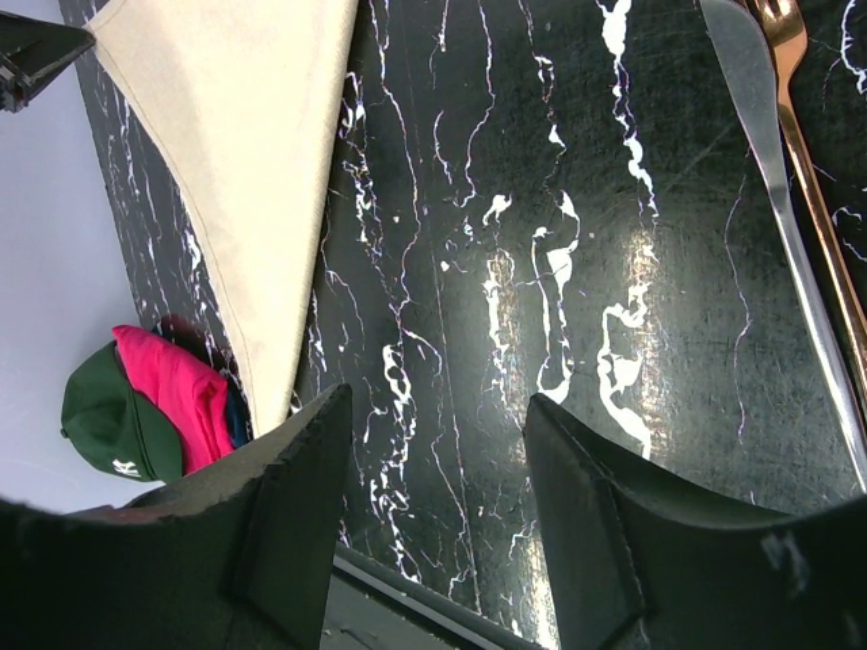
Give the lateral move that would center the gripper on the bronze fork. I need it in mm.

124 mm to the right

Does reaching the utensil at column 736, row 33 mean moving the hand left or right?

Right

